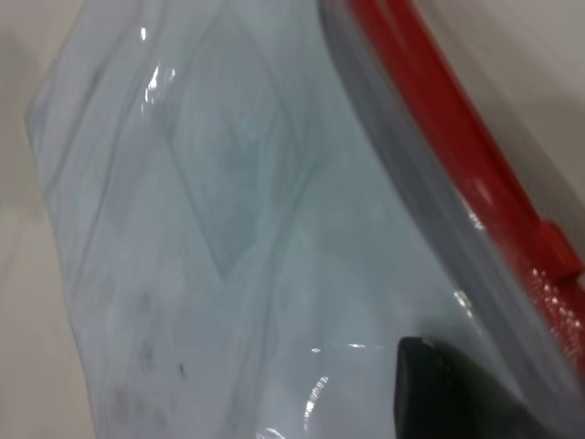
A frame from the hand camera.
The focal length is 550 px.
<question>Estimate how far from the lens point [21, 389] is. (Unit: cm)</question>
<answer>33 cm</answer>
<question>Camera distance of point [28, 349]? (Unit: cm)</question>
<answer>33 cm</answer>
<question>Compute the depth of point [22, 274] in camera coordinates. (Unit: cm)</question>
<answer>34 cm</answer>
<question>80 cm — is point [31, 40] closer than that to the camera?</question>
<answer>yes</answer>
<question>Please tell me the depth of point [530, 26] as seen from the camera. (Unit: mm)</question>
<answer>134 mm</answer>
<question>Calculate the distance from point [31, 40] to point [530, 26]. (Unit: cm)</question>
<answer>31 cm</answer>
